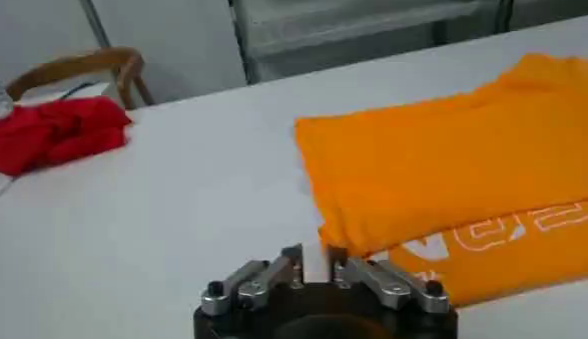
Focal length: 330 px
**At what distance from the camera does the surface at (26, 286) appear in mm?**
305

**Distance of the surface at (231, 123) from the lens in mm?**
533

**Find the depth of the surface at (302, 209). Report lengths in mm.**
333

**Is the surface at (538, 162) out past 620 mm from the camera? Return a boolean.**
False

